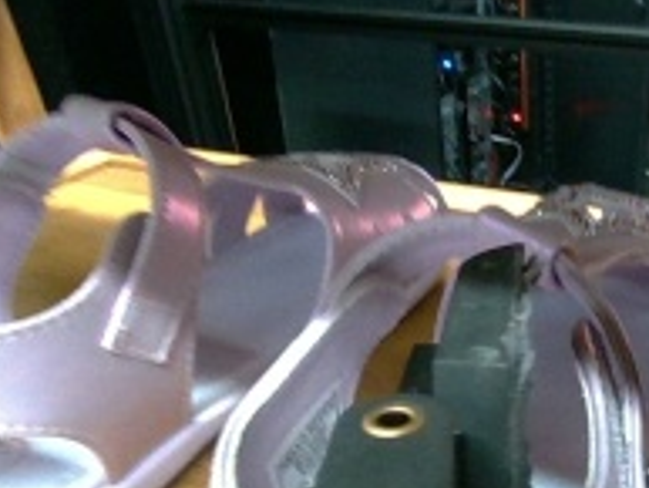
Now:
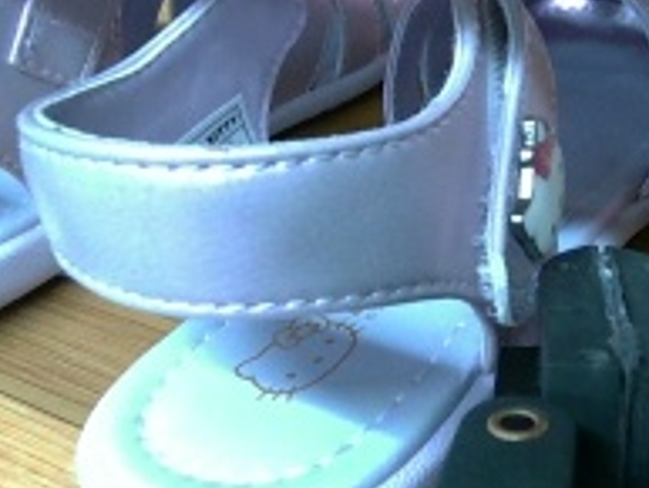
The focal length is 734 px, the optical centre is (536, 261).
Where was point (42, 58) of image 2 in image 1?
[132, 339]
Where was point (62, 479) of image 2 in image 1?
out of view
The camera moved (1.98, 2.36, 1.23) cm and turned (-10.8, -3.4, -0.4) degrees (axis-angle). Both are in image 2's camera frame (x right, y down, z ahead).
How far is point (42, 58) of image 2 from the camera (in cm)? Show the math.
In image 1: (132, 339)
Lens distortion: small
With the camera's turn undone = (132, 339) rotated by (10.8, 3.4, 0.4) degrees = (188, 197)
Shift in x = 188 - 42 = 146 px
Pixels from centre = 188 - 536 = -348 px
Depth = (focal length × move right - pixels from centre × move ahead) / shift = (734 × 1.98 - (-348) × 1.23) / 146 = (1453.32 - (-428.04)) / 146 = 1881.36 / 146 = 12.9 cm
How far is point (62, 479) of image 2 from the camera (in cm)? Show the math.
In image 1: out of view, so can't triangulate
Depth by eye ≈ 10.9 cm
